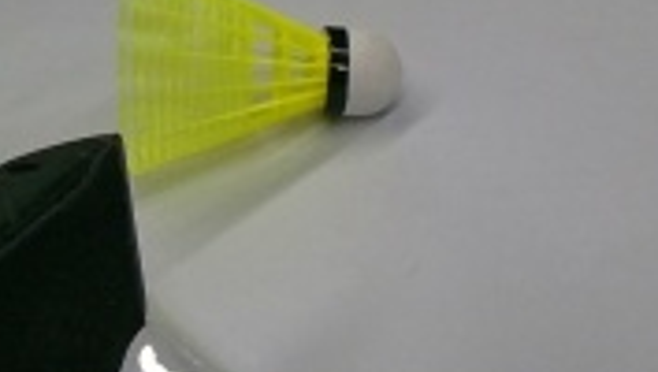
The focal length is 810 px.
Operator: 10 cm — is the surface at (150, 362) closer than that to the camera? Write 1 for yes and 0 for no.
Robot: 0
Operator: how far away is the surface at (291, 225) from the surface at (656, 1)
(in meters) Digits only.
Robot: 0.159
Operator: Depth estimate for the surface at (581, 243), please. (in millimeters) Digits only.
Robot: 197
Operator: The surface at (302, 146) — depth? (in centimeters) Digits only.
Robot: 24.7
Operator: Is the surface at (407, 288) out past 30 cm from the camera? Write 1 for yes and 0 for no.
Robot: 0
